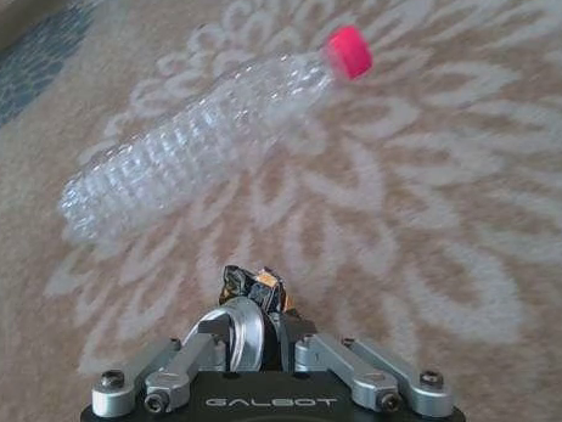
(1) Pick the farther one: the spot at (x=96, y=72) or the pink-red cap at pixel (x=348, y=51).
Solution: I'd go with the spot at (x=96, y=72).
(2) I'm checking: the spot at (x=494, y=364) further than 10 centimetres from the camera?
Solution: Yep.
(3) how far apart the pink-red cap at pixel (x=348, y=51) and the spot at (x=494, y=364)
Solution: 19.7 centimetres or so.
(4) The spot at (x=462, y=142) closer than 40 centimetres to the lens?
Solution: Yep.
